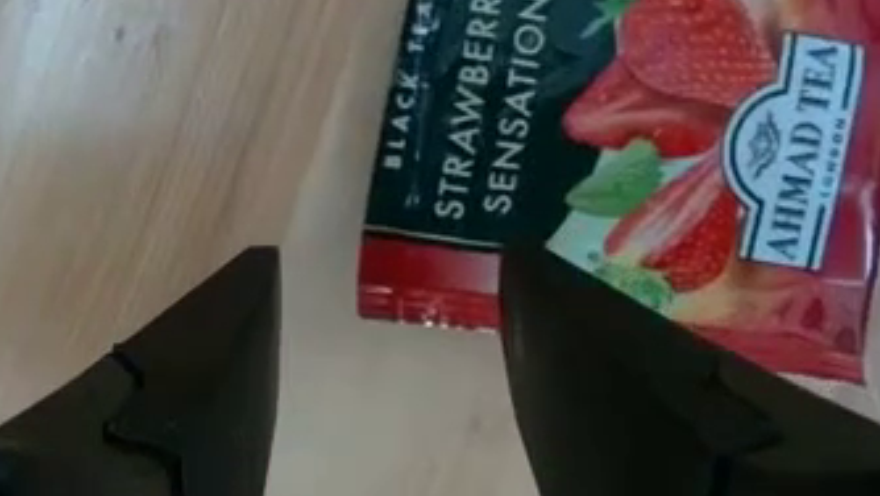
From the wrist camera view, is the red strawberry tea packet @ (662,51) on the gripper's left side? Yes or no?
no
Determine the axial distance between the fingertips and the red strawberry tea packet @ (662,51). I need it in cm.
2.1
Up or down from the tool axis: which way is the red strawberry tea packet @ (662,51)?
up
